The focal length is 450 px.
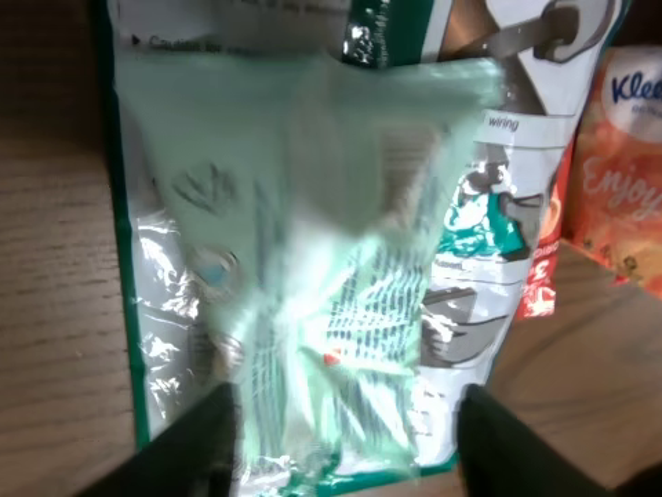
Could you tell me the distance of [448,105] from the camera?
0.361 ft

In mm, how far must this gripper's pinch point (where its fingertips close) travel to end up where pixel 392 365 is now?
43

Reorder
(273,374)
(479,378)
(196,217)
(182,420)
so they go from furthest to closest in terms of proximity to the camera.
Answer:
(479,378) > (273,374) > (196,217) > (182,420)

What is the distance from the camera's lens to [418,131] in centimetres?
10.6

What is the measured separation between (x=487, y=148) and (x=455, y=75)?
2.3 cm

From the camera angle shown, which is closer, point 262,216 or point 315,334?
point 262,216

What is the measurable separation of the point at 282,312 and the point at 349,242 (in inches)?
0.94

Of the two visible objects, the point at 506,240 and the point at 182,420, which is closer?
the point at 182,420

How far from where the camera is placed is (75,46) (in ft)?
0.328

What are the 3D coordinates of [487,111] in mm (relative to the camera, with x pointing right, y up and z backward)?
(42, 37, -119)

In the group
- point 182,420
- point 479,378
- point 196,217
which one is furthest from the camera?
point 479,378

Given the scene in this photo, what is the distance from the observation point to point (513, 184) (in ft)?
0.435

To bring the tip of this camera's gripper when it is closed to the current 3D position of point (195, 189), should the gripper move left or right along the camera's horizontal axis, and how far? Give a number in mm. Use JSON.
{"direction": "left", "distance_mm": 30}

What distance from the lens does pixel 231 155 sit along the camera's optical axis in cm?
9.2

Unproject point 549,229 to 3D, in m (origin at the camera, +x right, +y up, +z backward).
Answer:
(0.077, 0.007, -0.155)

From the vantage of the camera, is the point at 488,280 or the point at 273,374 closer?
the point at 273,374

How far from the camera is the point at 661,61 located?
0.426 feet

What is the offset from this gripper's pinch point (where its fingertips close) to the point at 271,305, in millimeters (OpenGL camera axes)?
(-16, 20, -12)

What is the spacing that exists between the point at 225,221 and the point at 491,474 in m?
0.069

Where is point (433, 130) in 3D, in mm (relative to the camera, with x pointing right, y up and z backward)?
(25, 28, -107)

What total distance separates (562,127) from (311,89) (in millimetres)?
79

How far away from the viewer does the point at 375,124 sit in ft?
0.339

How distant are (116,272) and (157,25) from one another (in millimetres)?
67

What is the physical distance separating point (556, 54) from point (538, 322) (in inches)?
5.05

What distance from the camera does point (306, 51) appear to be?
4.08 inches

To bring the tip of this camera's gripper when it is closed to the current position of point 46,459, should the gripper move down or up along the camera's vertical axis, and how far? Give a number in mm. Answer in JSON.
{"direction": "down", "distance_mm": 35}

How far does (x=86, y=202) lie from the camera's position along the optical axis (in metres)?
0.116
